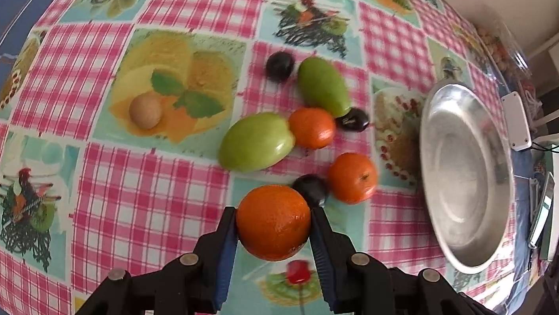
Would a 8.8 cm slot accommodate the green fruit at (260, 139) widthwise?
Yes
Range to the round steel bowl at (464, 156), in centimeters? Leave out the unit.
24.8
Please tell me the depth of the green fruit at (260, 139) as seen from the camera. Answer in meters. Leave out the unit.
0.153
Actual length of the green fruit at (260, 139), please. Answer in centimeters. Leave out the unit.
5.2
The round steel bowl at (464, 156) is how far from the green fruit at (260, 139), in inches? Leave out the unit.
11.0
